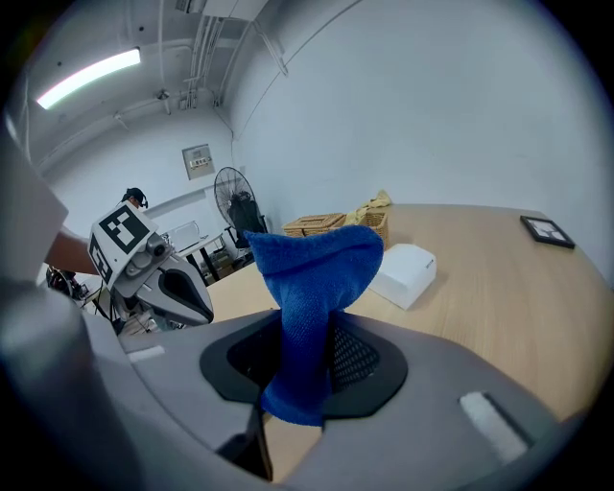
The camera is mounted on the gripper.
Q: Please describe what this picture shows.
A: A gripper holds a blue cloth above a light wooden table bearing a white box, wicker baskets and a dark-framed item, in a white-walled room with a fan, a chair and a person in the background.
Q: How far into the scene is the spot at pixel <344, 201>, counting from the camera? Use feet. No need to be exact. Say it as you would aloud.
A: Four feet.
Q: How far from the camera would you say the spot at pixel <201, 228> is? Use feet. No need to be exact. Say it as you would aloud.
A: Seven feet.
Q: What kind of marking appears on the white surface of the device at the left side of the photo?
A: Black-and-white square fiducial markers
